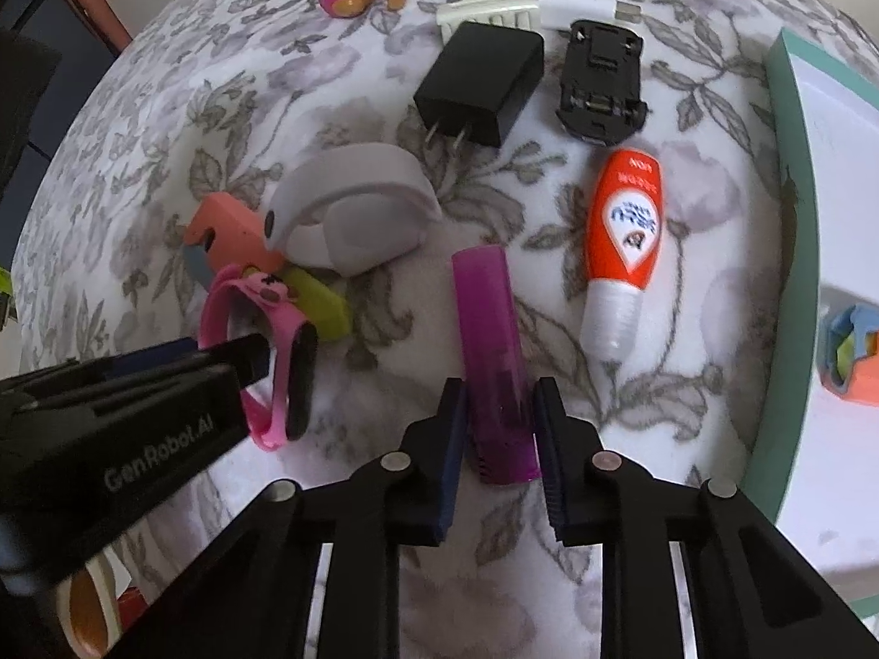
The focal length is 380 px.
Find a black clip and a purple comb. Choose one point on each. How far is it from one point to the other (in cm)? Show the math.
Black clip: pixel (604, 111), depth ≈ 13.3 cm
Purple comb: pixel (500, 414), depth ≈ 11.4 cm
Offset across the image ≈ 11.6 cm
Depth offset = 13.3 - 11.4 = 1.9 cm
Straight-line distance = √(offset across the image² + depth offset²) = √(11.6² + 1.9²) = 11.8 cm
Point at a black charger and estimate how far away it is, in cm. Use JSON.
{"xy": [487, 72], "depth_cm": 13.5}
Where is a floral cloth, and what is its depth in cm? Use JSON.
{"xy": [242, 80], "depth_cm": 19.4}
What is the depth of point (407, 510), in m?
0.068
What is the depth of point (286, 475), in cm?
12.1
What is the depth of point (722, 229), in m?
0.136
